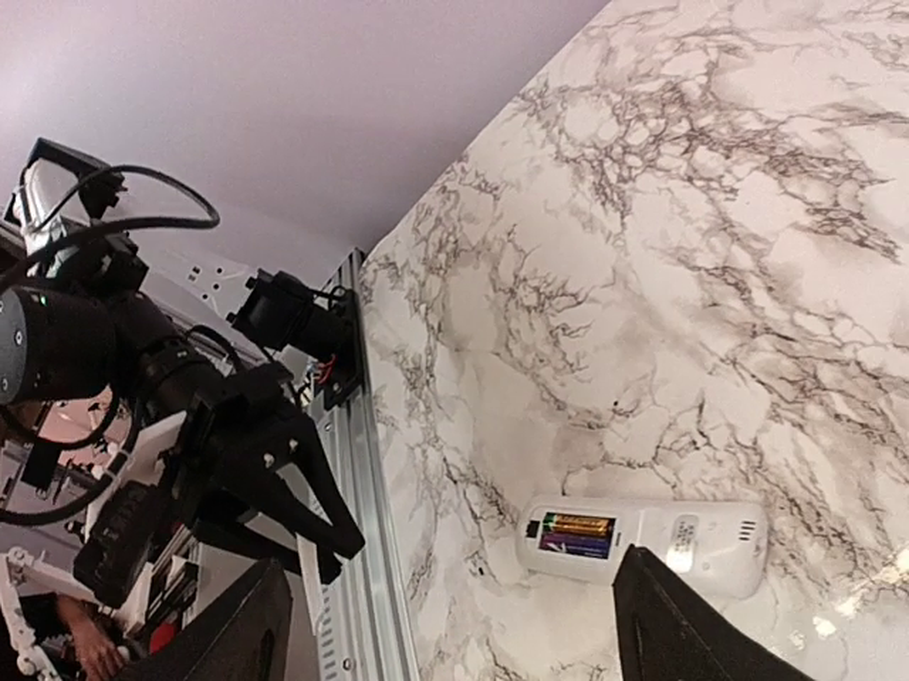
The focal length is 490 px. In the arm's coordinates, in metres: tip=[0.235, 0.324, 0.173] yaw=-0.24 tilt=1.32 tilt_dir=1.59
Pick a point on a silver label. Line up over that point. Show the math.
Silver label: at (679, 556)
Going straight down, the gripper lands at: (704, 617)
Gap right in the image ≈ 0.001 m
Gap up in the image ≈ 0.028 m
Image right, in the arm's axes = (cos(yaw), sin(yaw)) = (cos(-0.24), sin(-0.24)) = (0.971, -0.238)
Image up, in the arm's axes = (-sin(yaw), cos(yaw)) = (0.238, 0.971)
Move = gap right * image right + gap up * image up = 0.001 * (0.971, -0.238) + 0.028 * (0.238, 0.971) = (0.008, 0.027) m
Goal = tip + move = (0.235, 0.324) + (0.008, 0.027) = (0.243, 0.351) m
Distance to move = sqrt(0.008^2 + 0.027^2) = 0.028 m
Lined up to begin with (within 0.02 m)? 0.028 >= 0.02, so no
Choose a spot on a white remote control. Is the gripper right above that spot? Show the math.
White remote control: at (712, 542)
Going straight down, the gripper lands at: (704, 617)
Gap right in the image ≈ 0.018 m
Gap up in the image ≈ 0.029 m
Image right, in the arm's axes = (cos(yaw), sin(yaw)) = (cos(-0.24), sin(-0.24)) = (0.971, -0.238)
Image up, in the arm's axes = (-sin(yaw), cos(yaw)) = (0.238, 0.971)
Move = gap right * image right + gap up * image up = 0.018 * (0.971, -0.238) + 0.029 * (0.238, 0.971) = (0.024, 0.024) m
Goal = tip + move = (0.235, 0.324) + (0.024, 0.024) = (0.259, 0.348) m
Distance to move = sqrt(0.024^2 + 0.024^2) = 0.034 m
Lined up (within 0.02 m)? 0.034 >= 0.02, so no
